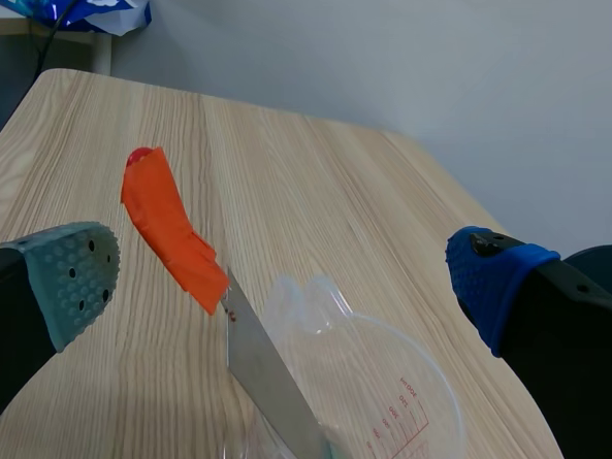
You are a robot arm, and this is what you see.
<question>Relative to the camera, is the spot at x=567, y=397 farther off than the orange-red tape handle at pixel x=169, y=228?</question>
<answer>Nope</answer>
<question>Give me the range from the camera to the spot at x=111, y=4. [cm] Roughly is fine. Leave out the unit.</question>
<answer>67</answer>
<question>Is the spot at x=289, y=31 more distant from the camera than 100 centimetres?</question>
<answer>Nope</answer>
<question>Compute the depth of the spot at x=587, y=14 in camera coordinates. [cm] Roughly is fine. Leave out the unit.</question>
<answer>58</answer>
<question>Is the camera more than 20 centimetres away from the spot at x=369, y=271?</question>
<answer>Yep</answer>
